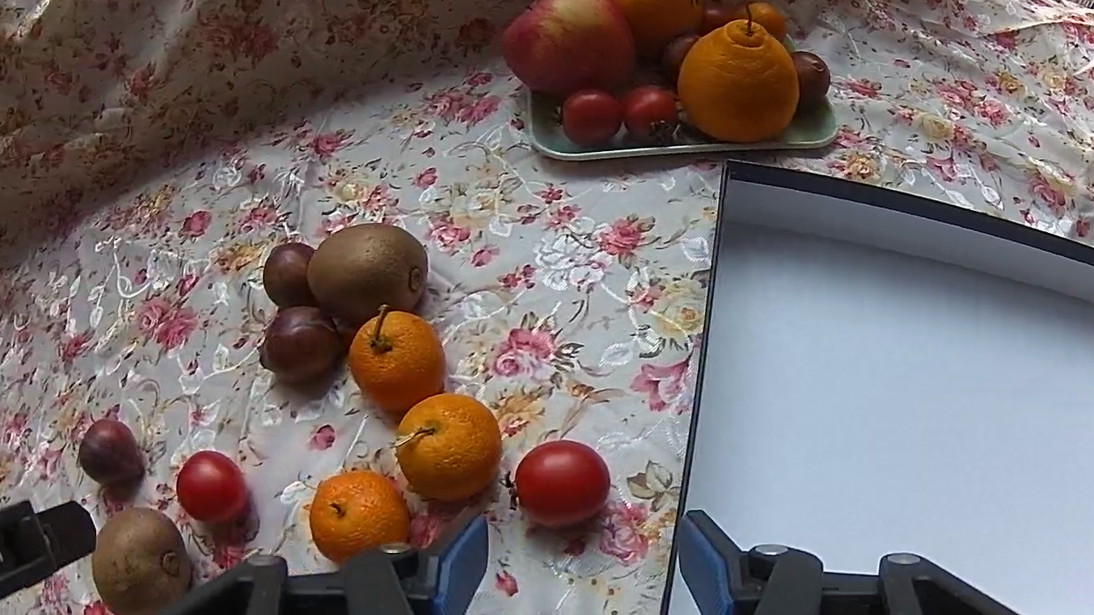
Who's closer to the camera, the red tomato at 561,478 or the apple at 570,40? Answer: red tomato
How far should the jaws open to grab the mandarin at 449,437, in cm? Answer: 4.0
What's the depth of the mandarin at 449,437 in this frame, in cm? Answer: 21.6
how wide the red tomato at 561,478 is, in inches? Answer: 1.3
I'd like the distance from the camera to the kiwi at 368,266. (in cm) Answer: 24.8
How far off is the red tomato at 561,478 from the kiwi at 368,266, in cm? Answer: 12.5
